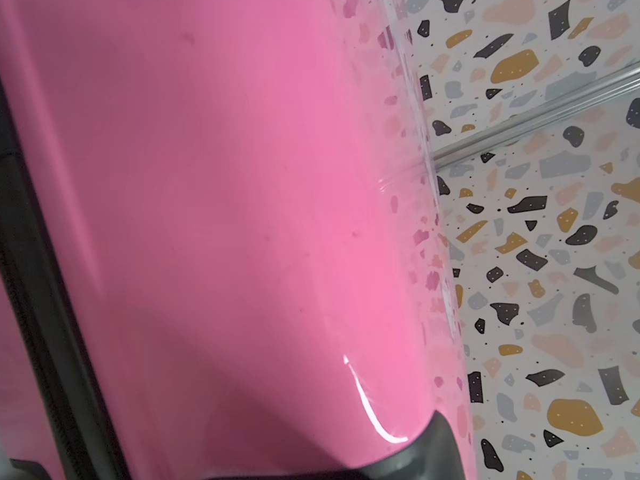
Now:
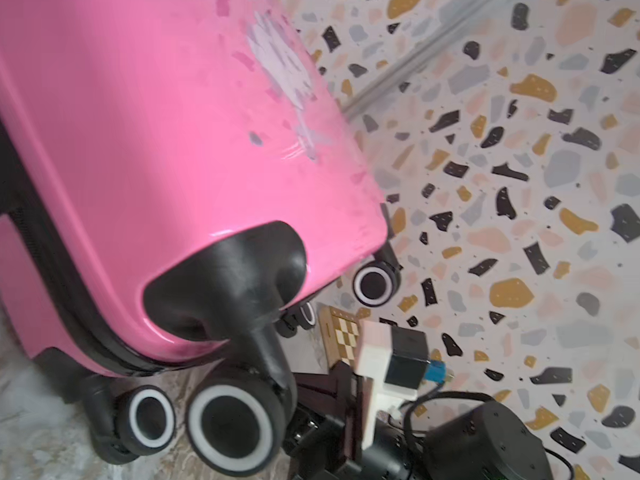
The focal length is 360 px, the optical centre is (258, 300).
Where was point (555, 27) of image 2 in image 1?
out of view
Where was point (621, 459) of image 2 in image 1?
out of view
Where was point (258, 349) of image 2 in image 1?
moved
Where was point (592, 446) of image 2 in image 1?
out of view
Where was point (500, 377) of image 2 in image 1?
out of view
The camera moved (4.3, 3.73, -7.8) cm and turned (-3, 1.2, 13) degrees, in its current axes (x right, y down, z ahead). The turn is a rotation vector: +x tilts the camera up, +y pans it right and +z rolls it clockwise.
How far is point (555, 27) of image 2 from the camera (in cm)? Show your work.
In image 1: out of view, so can't triangulate
Depth ≈ 62.0 cm
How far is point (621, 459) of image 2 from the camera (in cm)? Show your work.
In image 1: out of view, so can't triangulate
Depth ≈ 55.3 cm
